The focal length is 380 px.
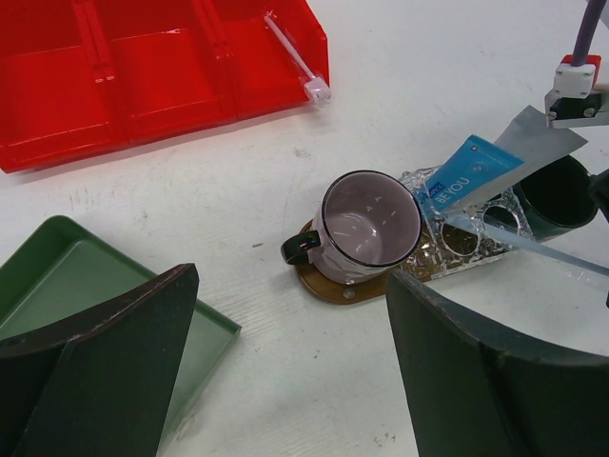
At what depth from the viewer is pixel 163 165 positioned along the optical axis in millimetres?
425

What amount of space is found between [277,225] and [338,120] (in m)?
0.169

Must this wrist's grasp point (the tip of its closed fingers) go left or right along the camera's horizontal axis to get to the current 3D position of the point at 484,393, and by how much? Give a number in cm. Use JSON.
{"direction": "right", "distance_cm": 3.8}

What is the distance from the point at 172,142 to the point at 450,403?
425 mm

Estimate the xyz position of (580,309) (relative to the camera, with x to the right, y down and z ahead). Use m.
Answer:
(0.337, 0.093, 0.447)

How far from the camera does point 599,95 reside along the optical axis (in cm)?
21.4

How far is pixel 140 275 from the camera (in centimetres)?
37.7

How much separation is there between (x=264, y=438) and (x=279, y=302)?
5.06 inches

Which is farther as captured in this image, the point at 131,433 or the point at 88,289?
the point at 88,289

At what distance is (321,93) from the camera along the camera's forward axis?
0.419 meters

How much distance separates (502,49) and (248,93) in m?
0.432

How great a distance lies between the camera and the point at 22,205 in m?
0.385

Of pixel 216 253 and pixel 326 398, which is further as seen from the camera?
pixel 216 253

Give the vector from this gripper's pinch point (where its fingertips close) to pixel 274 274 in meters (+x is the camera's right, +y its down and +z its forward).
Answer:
(-0.025, 0.028, 0.254)

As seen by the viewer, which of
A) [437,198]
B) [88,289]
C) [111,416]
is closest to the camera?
[111,416]

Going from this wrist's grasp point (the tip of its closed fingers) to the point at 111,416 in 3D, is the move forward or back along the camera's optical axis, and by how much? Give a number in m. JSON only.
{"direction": "back", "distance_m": 0.063}

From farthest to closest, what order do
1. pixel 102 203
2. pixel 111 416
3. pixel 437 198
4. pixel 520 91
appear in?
pixel 520 91
pixel 102 203
pixel 437 198
pixel 111 416

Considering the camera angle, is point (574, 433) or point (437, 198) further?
point (437, 198)

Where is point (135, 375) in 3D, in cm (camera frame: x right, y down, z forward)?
(-4.4, 3.8, 9.8)

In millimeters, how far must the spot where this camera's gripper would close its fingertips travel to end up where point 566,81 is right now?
203

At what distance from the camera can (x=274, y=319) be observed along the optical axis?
387mm

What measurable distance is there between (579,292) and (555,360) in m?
0.499

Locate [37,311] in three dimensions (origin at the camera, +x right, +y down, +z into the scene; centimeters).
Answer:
(-25.1, 7.5, 35.0)

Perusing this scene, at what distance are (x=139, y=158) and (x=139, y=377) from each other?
1.227 feet

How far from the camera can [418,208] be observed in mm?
326

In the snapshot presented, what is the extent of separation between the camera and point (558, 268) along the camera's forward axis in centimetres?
46.1

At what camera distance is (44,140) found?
0.365m
